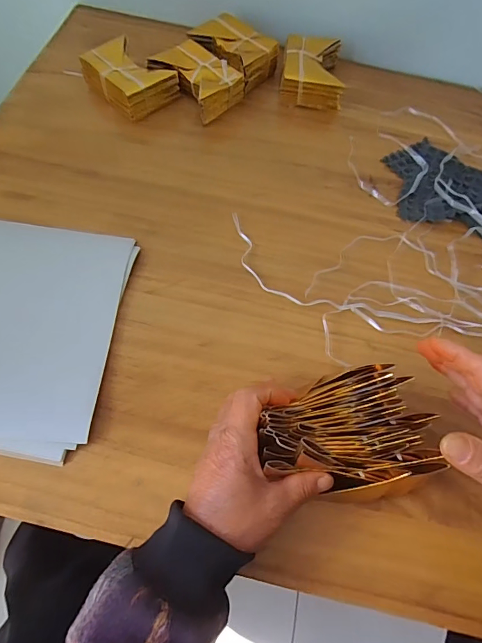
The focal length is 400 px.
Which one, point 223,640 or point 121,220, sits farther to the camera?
point 223,640

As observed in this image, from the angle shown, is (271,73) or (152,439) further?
(271,73)

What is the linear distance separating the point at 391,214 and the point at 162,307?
28.2cm

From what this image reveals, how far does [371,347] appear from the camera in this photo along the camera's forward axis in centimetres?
39.1

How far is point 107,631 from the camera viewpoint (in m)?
0.231

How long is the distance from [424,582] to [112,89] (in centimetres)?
59.5

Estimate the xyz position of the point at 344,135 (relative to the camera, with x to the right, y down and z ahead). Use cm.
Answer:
(13.2, -23.9, 51.8)

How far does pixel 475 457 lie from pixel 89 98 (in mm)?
576

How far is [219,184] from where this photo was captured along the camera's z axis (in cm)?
47.1

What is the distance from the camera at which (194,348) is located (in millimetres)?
382

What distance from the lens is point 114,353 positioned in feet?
1.228

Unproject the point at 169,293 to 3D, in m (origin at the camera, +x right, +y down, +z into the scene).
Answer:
(-0.071, -0.028, 0.405)

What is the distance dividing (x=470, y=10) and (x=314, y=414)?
4.292ft

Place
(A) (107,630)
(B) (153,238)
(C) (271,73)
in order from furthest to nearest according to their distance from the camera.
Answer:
(C) (271,73) → (B) (153,238) → (A) (107,630)

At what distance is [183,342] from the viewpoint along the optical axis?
38.5 cm

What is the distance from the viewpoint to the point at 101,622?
23.4 centimetres

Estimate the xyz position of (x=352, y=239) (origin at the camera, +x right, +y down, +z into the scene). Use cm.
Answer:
(12.3, -9.1, 44.6)

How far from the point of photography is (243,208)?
0.458 meters

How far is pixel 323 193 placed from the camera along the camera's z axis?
0.478 meters

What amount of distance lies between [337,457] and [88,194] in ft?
1.237

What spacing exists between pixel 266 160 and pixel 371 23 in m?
0.976

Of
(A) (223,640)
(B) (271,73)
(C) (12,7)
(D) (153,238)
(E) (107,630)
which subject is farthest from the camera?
(C) (12,7)

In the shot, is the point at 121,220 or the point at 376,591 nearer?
the point at 376,591
